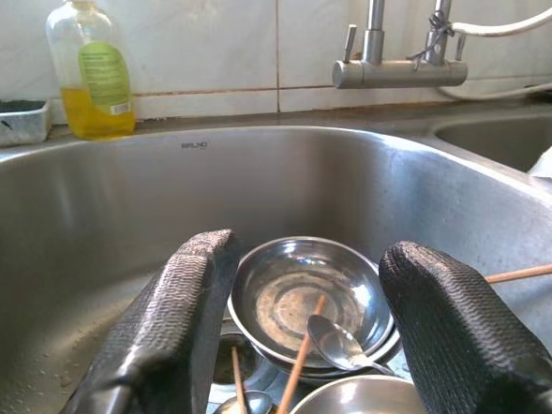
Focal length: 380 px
the spoon at column 343, row 340 depth value - 0.33 meters
pixel column 220, row 128 depth (from camera) - 0.47 meters
estimated depth of pixel column 4, row 362 - 0.34 meters
pixel column 159, row 51 observed depth - 0.47 meters
nearest to cam (pixel column 52, row 107|pixel column 355, row 108) - Pixel column 52, row 107
measured depth of pixel column 11, row 19 - 0.42 meters
